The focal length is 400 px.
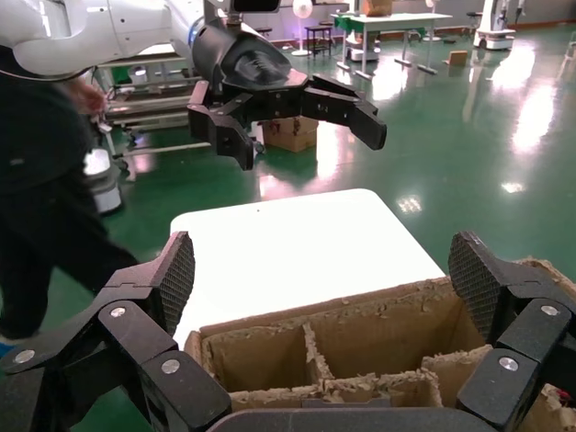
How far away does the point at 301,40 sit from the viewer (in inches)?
234.47

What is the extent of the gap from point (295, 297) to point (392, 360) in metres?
0.355

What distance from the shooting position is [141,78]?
10.488ft

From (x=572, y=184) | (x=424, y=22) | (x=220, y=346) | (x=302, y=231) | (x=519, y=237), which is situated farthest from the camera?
(x=424, y=22)

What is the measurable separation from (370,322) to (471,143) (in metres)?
3.145

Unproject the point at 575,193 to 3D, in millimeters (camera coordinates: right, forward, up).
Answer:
(1795, 2452, 141)

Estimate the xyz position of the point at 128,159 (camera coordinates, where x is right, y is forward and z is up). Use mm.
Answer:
(-1266, 3196, 448)

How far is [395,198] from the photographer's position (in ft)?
8.178

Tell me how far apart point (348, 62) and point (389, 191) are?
3.776m

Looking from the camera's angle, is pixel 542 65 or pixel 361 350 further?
pixel 542 65

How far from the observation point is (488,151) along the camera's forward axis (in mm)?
3040

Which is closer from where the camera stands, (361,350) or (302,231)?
(361,350)

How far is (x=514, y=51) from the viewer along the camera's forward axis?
588.1cm

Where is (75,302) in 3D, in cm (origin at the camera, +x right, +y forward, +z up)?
(-96.9, 183.0, -39.7)

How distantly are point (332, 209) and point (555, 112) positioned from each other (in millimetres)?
3636

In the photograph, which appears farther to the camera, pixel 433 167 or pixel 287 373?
pixel 433 167

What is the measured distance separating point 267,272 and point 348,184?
1913mm

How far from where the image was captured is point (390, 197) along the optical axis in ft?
8.281

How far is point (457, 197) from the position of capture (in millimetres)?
2488

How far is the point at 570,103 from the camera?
386.9 centimetres

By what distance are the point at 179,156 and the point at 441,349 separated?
2990 millimetres

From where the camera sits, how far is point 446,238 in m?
2.121

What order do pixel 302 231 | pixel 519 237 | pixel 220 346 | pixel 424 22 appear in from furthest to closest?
pixel 424 22 > pixel 519 237 > pixel 302 231 > pixel 220 346
